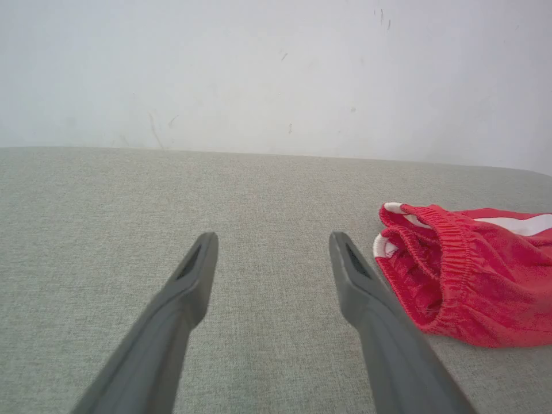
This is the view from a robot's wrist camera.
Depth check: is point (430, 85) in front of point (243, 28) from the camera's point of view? no
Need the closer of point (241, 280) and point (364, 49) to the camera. point (241, 280)
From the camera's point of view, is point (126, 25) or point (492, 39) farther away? point (492, 39)
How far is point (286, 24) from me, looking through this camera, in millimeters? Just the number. 495
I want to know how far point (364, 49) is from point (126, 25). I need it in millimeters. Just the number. 415
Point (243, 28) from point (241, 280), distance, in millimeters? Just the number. 460
